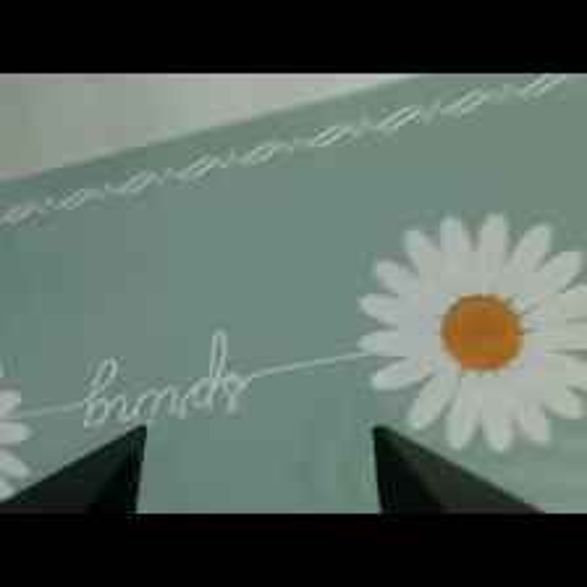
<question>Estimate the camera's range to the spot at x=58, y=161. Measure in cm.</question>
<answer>34.4 centimetres.</answer>
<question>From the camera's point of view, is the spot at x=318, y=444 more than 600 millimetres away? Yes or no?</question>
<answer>No.</answer>
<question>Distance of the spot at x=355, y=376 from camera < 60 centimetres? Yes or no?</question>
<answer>Yes.</answer>
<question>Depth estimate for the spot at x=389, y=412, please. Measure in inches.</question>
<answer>12.5 inches.</answer>
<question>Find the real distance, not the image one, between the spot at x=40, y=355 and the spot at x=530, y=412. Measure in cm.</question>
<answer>27.3 centimetres.</answer>
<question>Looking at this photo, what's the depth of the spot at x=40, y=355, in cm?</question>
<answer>35.6 centimetres.</answer>
